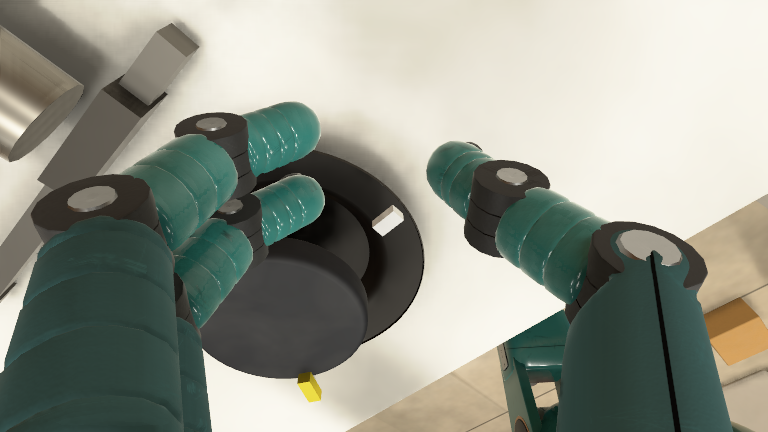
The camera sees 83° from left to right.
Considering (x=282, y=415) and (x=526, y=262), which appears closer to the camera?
(x=526, y=262)

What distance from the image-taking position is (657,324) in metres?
0.066

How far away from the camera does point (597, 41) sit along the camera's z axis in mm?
232

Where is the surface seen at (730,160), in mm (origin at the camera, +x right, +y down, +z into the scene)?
(222, -36, 276)

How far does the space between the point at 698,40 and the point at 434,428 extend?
2.126 m

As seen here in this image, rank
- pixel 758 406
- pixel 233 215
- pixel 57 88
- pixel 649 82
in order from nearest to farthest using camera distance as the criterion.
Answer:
pixel 233 215 < pixel 57 88 < pixel 649 82 < pixel 758 406

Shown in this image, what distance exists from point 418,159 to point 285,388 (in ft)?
0.852

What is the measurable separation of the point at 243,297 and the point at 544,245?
183mm

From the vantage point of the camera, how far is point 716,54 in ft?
0.780

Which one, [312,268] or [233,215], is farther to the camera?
[312,268]

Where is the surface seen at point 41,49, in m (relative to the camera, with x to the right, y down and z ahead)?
(-0.178, -0.087, 0.224)

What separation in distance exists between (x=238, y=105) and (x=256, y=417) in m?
0.319

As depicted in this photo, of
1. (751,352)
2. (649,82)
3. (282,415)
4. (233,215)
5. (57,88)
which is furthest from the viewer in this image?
(751,352)

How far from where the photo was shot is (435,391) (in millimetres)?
1878

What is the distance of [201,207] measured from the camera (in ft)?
0.286

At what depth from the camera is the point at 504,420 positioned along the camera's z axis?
2.030m

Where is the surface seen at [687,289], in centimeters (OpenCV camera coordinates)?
(5.2, 1.3, 7.4)

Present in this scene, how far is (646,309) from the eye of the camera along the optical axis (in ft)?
0.225

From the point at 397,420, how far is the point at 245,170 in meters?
2.127

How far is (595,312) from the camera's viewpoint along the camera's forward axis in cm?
7.2

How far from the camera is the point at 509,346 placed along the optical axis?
27.55 inches

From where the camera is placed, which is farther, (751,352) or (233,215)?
(751,352)
